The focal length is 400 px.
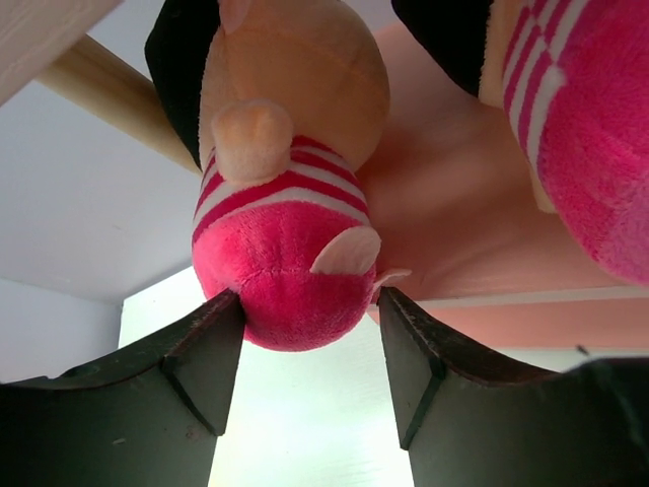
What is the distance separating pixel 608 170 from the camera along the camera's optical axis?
74 mm

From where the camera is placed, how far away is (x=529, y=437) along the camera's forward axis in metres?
0.046

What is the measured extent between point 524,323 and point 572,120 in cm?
25.1

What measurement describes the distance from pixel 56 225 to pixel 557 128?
1.814 ft

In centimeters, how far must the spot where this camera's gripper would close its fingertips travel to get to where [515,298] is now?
7.8

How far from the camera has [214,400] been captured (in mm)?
106

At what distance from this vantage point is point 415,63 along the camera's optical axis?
21.8 centimetres

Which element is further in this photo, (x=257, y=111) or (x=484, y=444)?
(x=257, y=111)

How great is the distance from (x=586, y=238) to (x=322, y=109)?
10.5 centimetres

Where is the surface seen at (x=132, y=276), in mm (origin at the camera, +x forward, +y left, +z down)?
(626, 310, 43)

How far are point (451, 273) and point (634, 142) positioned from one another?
3.95 inches

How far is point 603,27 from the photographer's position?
6.9cm

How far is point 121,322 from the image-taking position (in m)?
0.662

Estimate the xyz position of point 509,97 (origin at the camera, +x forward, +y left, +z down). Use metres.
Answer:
(0.104, -0.048, -0.040)

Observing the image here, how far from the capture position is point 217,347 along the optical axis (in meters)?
0.109

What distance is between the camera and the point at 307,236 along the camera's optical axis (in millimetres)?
129

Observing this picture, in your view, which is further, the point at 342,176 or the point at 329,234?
the point at 342,176

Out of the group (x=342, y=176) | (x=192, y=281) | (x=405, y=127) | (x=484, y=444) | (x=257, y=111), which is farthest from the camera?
(x=192, y=281)

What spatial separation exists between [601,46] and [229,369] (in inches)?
4.75

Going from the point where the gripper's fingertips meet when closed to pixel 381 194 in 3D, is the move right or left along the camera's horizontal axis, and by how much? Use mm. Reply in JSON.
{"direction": "right", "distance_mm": 33}

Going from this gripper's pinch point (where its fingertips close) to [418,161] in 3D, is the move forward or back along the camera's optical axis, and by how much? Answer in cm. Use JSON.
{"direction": "forward", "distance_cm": 4.4}

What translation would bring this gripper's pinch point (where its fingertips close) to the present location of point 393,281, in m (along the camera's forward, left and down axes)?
(0.030, -0.036, -0.002)

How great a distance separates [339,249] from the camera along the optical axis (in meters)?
0.131

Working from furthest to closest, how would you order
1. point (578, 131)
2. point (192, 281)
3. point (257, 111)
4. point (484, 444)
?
1. point (192, 281)
2. point (257, 111)
3. point (578, 131)
4. point (484, 444)

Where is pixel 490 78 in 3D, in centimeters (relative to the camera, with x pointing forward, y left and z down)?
(12.0, -5.0, -5.2)

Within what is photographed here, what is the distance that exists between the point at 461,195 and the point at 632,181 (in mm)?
103

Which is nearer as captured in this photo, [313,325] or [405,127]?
[313,325]
